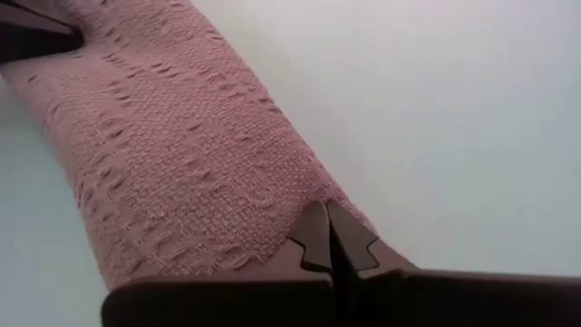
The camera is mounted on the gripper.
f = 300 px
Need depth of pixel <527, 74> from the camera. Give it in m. 0.163 metres.
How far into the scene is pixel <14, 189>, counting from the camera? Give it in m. 0.121 metres.
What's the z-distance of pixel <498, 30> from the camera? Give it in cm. 18.2 centimetres.
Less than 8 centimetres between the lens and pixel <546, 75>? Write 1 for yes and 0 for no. 0
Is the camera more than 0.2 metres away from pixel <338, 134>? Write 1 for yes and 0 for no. 0
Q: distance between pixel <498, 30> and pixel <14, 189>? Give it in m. 0.269 metres.
